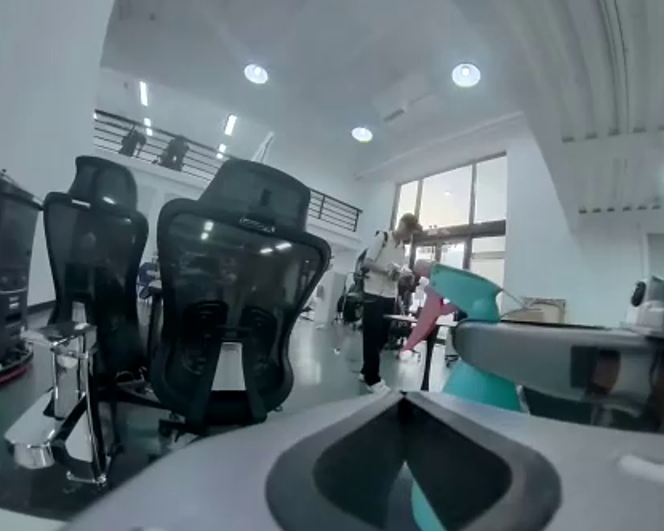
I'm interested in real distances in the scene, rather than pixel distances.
Q1. What's the distance between pixel [325, 93] and pixel [253, 104]?
A1. ~6 feet

Q2. What's the distance between pixel [373, 178] and pixel [351, 71]?
A2. ~10 feet

Q3. What's the distance between pixel [271, 80] and pixel [623, 295]?
A3. ~25 feet

Q4. what depth is pixel [623, 295] at
A4. 6 feet.

Q5. Guess how far pixel [253, 104] is from the lens.
A5. Estimated at 18 feet.

Q6. How far away from the viewer does pixel [325, 93] sit?
A6. Approximately 16 feet.

Q7. How far does the camera sit from pixel [351, 71]?
A7. Close to 13 feet.

Q8. Which is the closer of the two, pixel [271, 80] or pixel [373, 178]?
A8. Pixel [271, 80], it seems.

